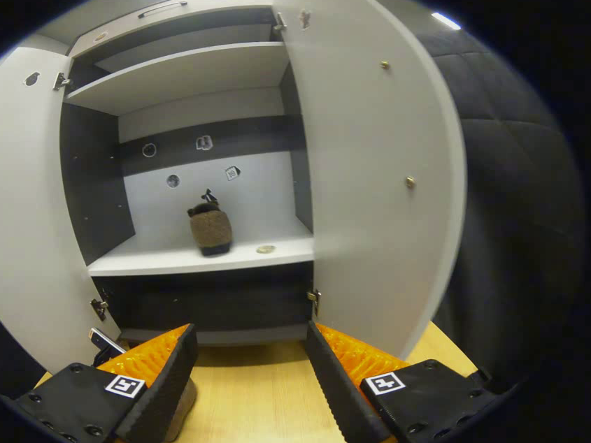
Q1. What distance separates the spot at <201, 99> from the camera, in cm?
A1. 50

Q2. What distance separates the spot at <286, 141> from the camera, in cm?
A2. 58

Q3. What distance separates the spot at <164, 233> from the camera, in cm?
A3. 56

